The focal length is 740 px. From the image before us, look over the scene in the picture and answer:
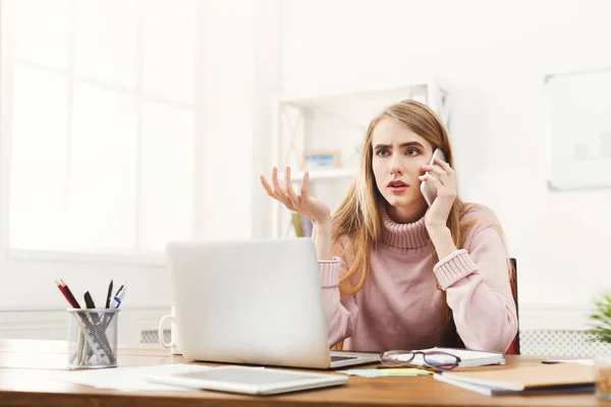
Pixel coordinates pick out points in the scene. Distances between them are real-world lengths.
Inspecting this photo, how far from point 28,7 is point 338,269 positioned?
1865 millimetres

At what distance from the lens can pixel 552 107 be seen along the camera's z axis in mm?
2943

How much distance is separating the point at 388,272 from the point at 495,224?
28 cm

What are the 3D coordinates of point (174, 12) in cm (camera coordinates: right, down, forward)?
(-62, -90, 346)

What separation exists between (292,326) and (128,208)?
2.17 metres

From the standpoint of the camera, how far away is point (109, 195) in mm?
3055

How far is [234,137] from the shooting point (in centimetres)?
348

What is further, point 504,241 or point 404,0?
point 404,0

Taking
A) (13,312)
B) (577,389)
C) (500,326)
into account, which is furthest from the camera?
(13,312)

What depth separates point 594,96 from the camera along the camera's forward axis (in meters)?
2.87

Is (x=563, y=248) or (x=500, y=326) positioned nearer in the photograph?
(x=500, y=326)

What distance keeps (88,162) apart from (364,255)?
1572 millimetres

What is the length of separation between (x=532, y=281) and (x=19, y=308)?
194 centimetres

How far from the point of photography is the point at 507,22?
309 cm

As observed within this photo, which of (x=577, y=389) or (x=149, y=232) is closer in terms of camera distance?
(x=577, y=389)

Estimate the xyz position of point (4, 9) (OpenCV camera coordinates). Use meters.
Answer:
(-1.05, -0.67, 2.55)

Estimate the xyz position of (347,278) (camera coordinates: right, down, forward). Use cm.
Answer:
(10, 18, 179)

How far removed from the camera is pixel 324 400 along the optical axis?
0.78 metres

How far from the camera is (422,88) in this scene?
3.06 m

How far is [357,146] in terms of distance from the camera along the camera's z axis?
3.33m

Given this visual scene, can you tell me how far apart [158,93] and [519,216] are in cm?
168

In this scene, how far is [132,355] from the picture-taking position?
141cm

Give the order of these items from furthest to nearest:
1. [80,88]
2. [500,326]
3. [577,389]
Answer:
1. [80,88]
2. [500,326]
3. [577,389]
